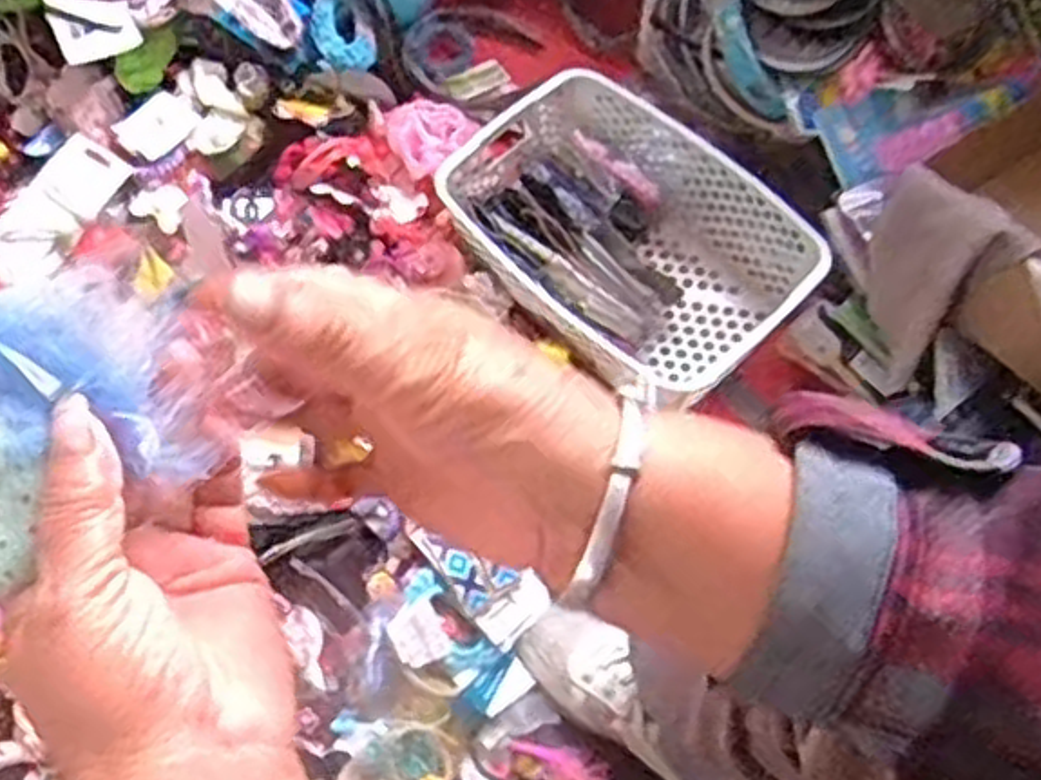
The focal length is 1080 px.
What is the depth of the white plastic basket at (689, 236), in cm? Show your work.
Edge pixels: (506, 107), (752, 355)
Physical span ~ 30.0 cm
Apparent span = sqrt((752 - 506)**2 + (355 - 107)**2) = 349 px
Distance = focal length * physical span / apparent span = 1080 * 30.0 / 349 = 92.8 cm
